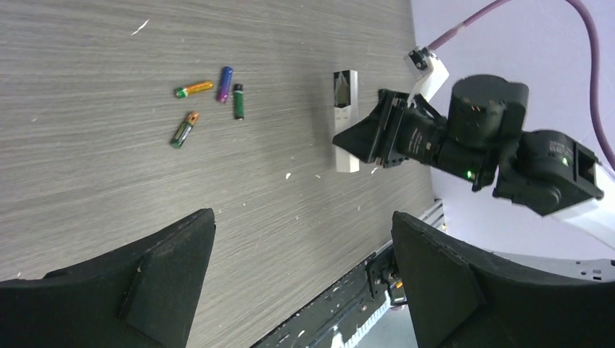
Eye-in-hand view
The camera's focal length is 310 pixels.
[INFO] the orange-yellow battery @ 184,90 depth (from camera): 323 millimeters
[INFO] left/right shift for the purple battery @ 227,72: 89 millimeters left
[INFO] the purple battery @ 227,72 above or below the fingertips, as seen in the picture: above
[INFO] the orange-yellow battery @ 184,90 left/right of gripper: left
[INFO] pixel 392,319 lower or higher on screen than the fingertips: lower
